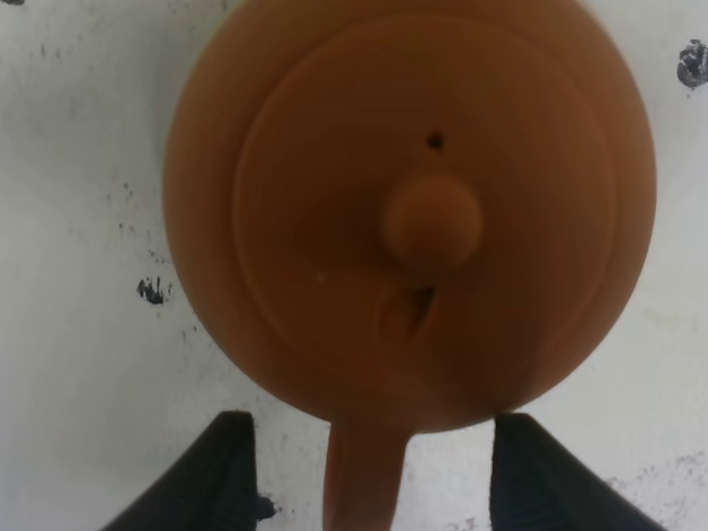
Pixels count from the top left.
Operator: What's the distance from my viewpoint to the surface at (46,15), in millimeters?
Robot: Roughly 158 millimeters.
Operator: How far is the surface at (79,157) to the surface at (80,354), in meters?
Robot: Roughly 0.048 meters.
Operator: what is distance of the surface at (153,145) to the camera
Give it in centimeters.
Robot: Roughly 16.3 centimeters.
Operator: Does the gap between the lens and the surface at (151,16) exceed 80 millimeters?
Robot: Yes.
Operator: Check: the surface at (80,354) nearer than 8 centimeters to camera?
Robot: No.
